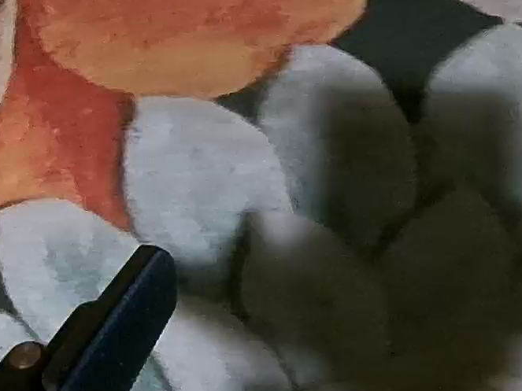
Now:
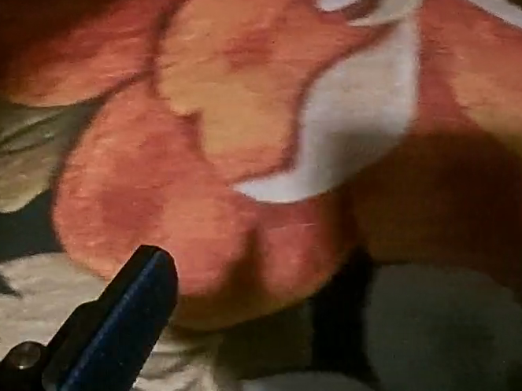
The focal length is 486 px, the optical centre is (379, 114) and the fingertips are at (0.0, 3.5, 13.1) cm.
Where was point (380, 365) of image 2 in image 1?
[15, 298]
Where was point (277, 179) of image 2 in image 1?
out of view
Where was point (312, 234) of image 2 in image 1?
out of view
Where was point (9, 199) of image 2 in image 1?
out of view
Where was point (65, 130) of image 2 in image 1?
out of view
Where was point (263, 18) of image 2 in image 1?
out of view
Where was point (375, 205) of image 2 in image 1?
out of view
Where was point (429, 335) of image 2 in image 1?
[48, 265]
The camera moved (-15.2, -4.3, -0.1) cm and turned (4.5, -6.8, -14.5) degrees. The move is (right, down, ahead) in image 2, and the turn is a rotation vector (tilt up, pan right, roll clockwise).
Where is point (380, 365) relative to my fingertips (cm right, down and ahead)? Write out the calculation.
Same point in image 1: (15, 298)
Lens distortion: too large to triangulate
Depth ≈ 16.6 cm
Right of the camera ≈ 0.0 cm
Down from the camera ≈ 9.5 cm
Offset = (right, down, depth) - fingertips = (0.0, 9.5, 16.6) - (0.0, 3.5, 13.1) = (0.0, 6.0, 3.5) cm
Would closing now pinch that exact spot? no
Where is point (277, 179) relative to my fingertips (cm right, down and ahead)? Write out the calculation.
Same point in image 1: out of view, so can't triangulate
Depth ≈ 18.1 cm
Right of the camera = (x - centre x) × depth / focal length = (277 - 379) × 18.1 / 486 = -3.8 cm
Down from the camera = (y - centre y) × depth / focal length = (179 - 114) × 18.1 / 486 = 2.4 cm
Offset = (right, down, depth) - fingertips = (-3.8, 2.4, 18.1) - (0.0, 3.5, 13.1) = (-3.8, -1.1, 5.0) cm
Would closing now pinch that exact spot? no
